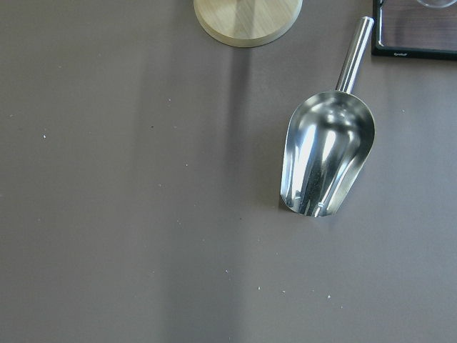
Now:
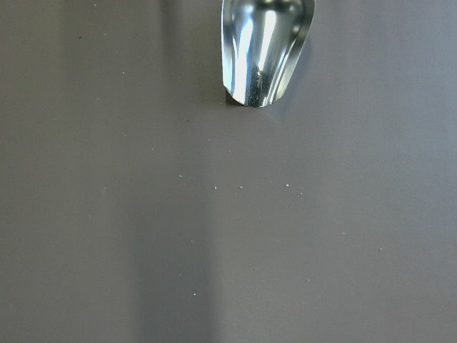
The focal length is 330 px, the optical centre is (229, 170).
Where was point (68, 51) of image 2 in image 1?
[139, 137]
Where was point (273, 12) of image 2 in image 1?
[334, 132]
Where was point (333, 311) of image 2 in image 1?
out of view
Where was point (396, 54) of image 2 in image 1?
[446, 184]
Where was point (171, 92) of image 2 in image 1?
[228, 189]
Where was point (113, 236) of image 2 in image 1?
[154, 320]
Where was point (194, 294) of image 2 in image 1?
out of view
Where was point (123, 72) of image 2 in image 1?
[186, 163]
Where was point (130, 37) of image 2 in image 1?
[197, 132]
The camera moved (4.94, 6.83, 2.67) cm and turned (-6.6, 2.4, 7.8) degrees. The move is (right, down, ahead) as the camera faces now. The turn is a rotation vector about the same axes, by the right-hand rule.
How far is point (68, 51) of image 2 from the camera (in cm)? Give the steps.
Match in image 1: (139, 137)
Lens distortion: small
Corrected for the turn = (139, 137) rotated by (6.6, -2.4, -7.8) degrees = (116, 111)
Shift in y = 111 − 51 = 60 px
Pixels from centre = 111 − 170 = -59 px
Depth = (focal length × move down − pixels from centre × move ahead) / shift = (330 × 6.83 − (-59) × 2.67) / 60 = (2253.9 − (-157.53)) / 60 = 2411.43 / 60 = 40.2 cm
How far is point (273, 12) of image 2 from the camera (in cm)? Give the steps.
Match in image 1: (334, 132)
Lens distortion: small
Corrected for the turn = (334, 132) rotated by (6.6, -2.4, -7.8) degrees = (312, 80)
Shift in y = 80 − 12 = 68 px
Pixels from centre = 80 − 170 = -90 px
Depth = (focal length × move down − pixels from centre × move ahead) / shift = (330 × 6.83 − (-90) × 2.67) / 68 = (2253.9 − (-240.3)) / 68 = 2494.2 / 68 = 36.7 cm
